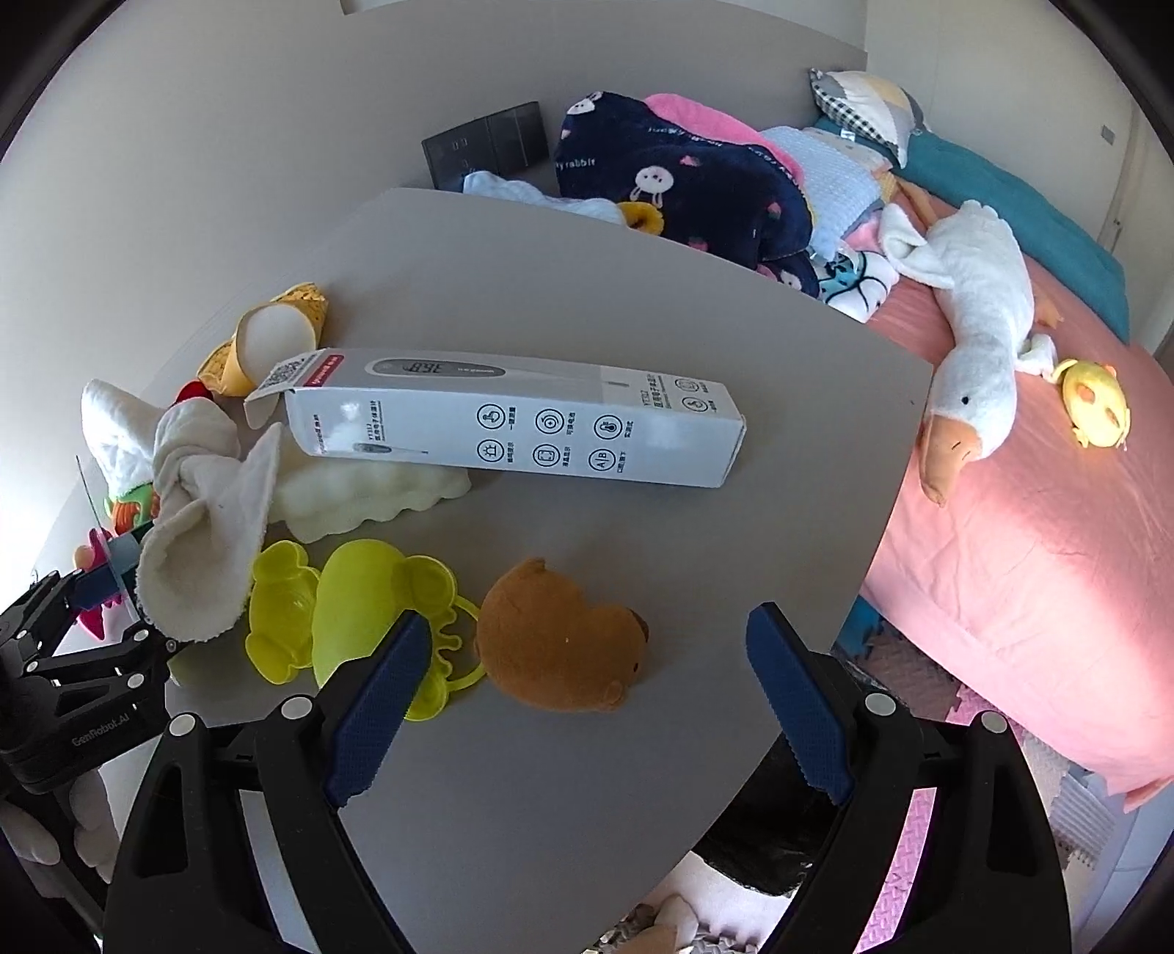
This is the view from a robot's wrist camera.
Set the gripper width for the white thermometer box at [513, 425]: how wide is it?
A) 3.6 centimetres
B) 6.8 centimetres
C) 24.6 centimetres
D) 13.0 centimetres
A
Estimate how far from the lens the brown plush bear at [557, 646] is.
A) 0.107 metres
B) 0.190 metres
A
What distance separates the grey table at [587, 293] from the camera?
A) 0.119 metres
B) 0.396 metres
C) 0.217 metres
C
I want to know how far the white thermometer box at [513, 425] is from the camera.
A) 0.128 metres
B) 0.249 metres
A
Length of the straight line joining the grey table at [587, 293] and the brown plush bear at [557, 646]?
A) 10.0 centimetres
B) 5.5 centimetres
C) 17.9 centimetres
C
